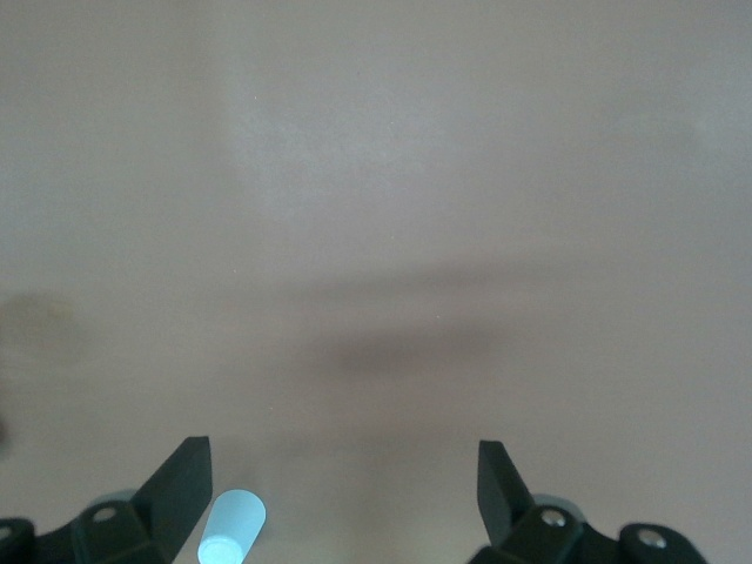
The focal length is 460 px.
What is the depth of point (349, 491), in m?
0.634
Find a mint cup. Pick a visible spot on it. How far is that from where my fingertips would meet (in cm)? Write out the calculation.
Where the fingertips would meet: at (349, 449), depth ~ 16.4 cm
Mint cup: at (239, 511), depth ~ 60.1 cm
Forward = object depth - fingertip depth = 60.1 - 16.4 = 43.7 cm
Right of the fingertips ~ -17.5 cm
Down from the fingertips ~ 24.4 cm
Total distance = sqrt(forward**2 + right**2 + down**2) = sqrt(43.7**2 + (-17.5)**2 + 24.4**2) = 53.0 cm
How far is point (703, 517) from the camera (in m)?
0.644
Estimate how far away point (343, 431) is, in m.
0.618
